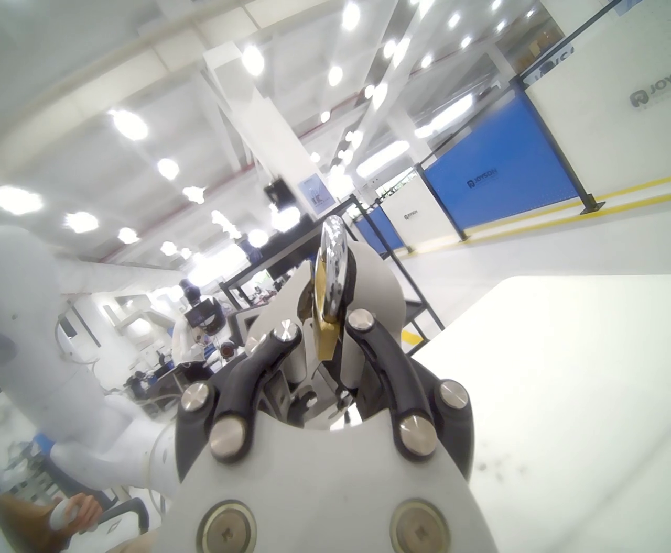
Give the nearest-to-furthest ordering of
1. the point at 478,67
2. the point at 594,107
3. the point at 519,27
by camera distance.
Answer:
the point at 594,107 → the point at 519,27 → the point at 478,67

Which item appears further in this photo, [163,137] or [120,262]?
[120,262]

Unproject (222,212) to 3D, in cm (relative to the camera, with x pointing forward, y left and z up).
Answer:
(584.3, 258.1, 119.6)

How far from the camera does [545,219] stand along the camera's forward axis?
2.128 metres

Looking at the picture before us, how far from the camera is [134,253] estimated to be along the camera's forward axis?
5.372 m

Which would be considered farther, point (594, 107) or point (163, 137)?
point (163, 137)

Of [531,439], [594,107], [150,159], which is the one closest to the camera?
[531,439]

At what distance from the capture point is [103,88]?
256.0cm

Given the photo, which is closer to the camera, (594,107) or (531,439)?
(531,439)

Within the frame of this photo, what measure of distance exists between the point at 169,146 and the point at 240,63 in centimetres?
190.5

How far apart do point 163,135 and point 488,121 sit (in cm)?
420.4

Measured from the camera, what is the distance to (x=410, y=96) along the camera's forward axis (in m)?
5.675

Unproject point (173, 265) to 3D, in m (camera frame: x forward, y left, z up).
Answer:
(6.280, 4.033, -0.042)

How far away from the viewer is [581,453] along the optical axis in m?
0.237

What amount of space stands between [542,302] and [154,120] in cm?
453.6

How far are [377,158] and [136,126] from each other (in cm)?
475.8

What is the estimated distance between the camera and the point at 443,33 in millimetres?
4508

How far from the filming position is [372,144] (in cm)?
613.3

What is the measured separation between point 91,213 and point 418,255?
215.23 inches

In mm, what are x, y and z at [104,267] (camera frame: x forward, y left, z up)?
(4944, 4669, -80)

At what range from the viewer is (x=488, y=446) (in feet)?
1.025

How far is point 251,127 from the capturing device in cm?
332.3

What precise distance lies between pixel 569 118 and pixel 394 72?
409.1cm
